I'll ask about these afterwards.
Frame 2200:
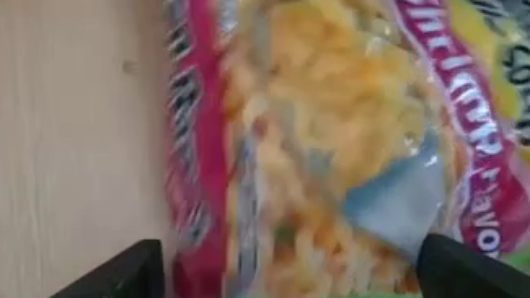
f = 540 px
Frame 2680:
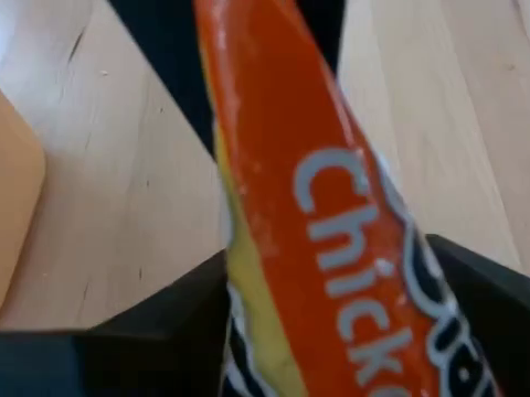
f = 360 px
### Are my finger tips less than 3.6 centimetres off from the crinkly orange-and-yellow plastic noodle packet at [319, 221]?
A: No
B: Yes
A: No

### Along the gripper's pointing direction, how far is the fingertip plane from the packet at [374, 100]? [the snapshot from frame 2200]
0.7 centimetres

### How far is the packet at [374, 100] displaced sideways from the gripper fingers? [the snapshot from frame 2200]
right by 1.6 centimetres

